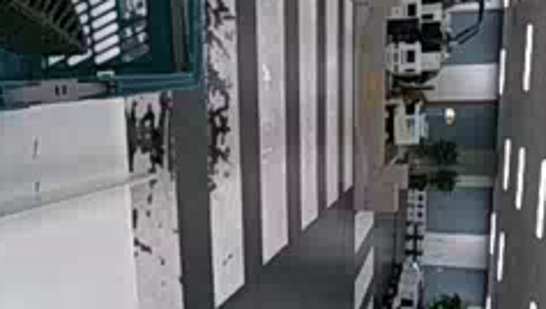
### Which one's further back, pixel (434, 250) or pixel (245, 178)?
pixel (434, 250)

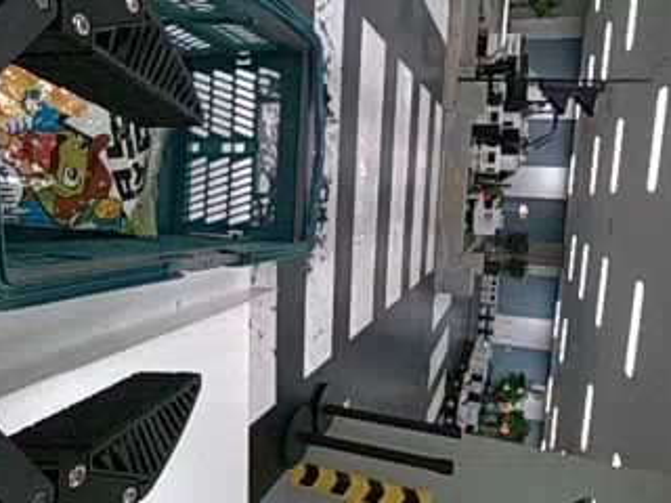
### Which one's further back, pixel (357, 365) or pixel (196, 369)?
pixel (357, 365)

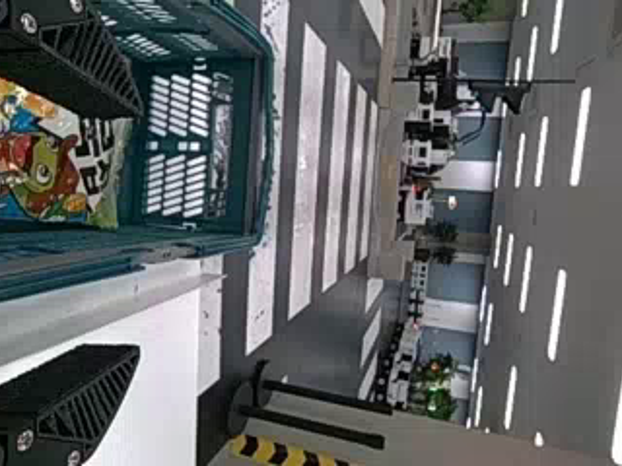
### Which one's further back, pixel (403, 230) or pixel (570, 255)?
pixel (403, 230)

